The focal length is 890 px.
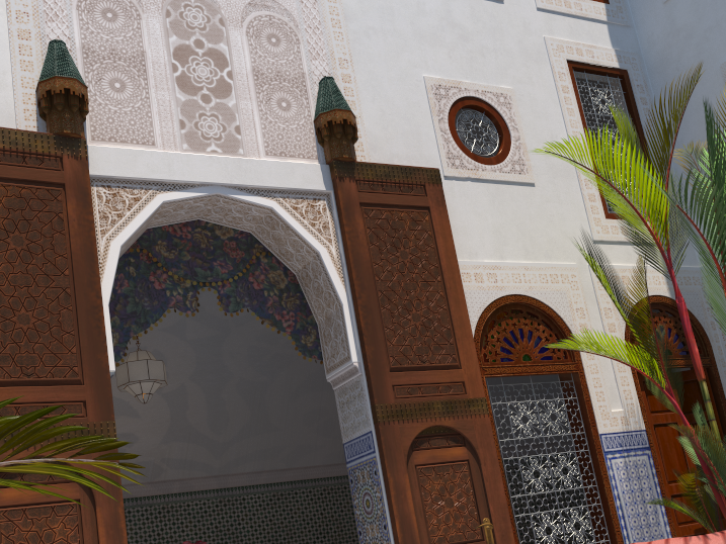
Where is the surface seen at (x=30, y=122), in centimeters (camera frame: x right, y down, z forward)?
(-129, -57, 349)

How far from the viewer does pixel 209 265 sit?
12.9 feet

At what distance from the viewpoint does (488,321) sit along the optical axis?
4.23 metres

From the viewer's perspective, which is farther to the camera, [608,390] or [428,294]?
[608,390]

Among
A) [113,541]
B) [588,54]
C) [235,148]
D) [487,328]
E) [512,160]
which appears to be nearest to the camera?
[113,541]

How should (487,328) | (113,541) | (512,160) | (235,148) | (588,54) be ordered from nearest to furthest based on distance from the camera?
(113,541) < (235,148) < (487,328) < (512,160) < (588,54)

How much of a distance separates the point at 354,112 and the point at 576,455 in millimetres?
1986

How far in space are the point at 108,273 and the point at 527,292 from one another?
203cm

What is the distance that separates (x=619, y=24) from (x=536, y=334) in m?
2.23

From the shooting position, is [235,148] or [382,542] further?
[235,148]

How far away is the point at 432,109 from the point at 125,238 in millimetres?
1779

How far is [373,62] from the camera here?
14.6 ft

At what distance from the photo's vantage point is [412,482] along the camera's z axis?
11.9 feet

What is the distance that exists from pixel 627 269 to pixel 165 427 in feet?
9.83

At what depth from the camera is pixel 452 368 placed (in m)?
3.93

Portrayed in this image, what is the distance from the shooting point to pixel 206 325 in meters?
6.05

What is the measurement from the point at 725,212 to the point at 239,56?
86.1 inches

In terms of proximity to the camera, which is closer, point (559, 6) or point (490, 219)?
point (490, 219)

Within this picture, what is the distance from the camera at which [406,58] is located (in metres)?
4.58

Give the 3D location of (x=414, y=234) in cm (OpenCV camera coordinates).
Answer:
(24, -17, 411)

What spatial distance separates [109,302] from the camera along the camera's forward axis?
3.66m

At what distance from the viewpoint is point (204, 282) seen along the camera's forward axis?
390cm

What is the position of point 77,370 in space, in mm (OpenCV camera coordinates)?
(-1022, 353, 3137)
